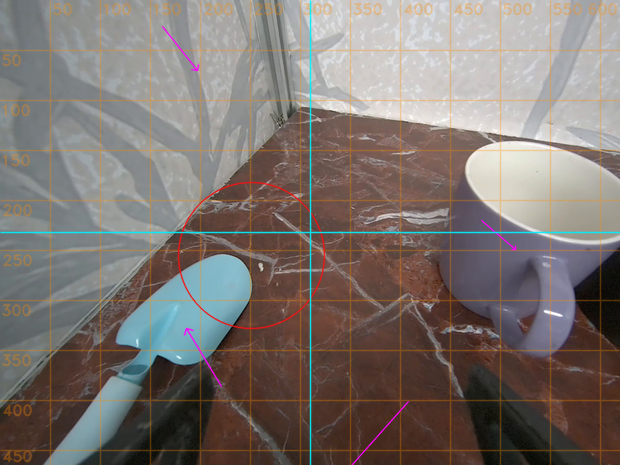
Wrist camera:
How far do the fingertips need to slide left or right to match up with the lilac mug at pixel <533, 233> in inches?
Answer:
3.8 right
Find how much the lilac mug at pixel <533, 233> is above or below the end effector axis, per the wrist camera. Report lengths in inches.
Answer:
1.2 up
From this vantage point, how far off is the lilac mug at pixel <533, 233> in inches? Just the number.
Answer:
5.0
